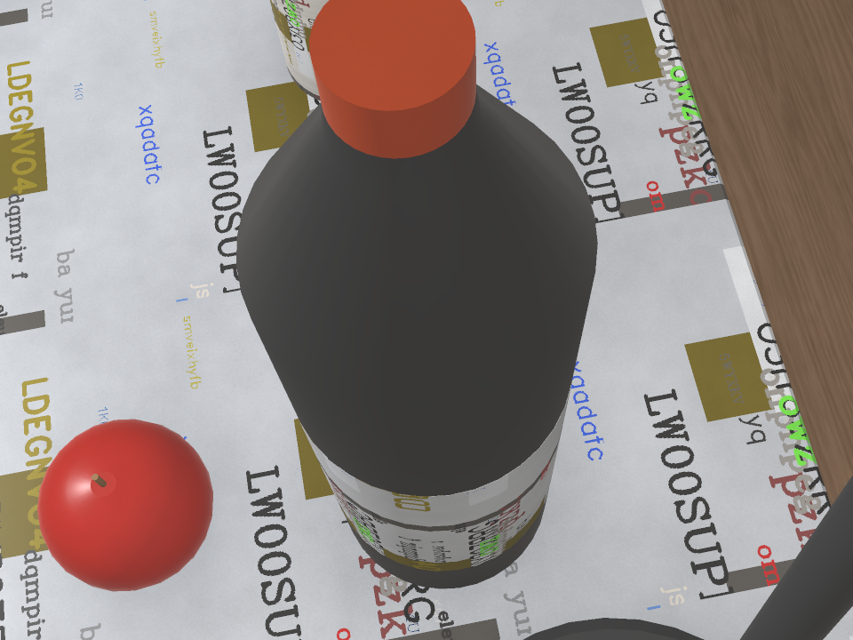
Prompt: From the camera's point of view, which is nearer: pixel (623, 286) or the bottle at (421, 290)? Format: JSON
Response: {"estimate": "bottle at (421, 290)"}

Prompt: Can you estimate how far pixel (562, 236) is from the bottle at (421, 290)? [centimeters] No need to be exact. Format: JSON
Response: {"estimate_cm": 4}

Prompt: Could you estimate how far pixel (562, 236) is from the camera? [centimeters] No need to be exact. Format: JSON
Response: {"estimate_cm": 26}

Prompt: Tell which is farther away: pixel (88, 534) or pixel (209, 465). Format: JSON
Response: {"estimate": "pixel (209, 465)"}

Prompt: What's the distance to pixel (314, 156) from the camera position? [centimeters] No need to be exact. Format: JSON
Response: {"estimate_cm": 23}

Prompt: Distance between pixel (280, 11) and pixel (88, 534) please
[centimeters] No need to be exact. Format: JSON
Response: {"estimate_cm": 24}

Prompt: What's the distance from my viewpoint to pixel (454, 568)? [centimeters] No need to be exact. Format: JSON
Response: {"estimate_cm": 43}

